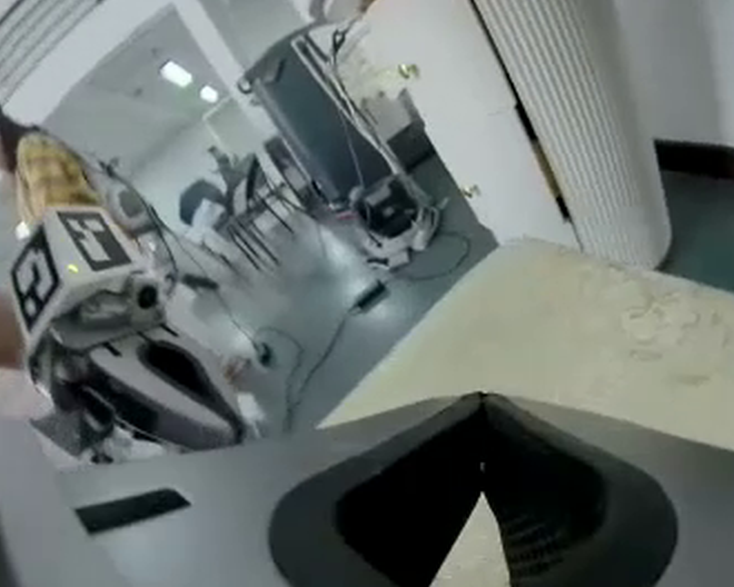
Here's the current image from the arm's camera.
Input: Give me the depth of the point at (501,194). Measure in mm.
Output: 511mm or so.
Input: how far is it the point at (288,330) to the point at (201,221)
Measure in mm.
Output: About 1920mm.
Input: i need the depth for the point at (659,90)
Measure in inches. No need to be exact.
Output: The camera is 21in from the point at (659,90).
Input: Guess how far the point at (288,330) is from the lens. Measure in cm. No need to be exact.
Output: Approximately 166cm.
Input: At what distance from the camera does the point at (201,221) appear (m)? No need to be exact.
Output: It's roughly 3.02m from the lens.
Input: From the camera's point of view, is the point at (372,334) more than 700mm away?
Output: yes
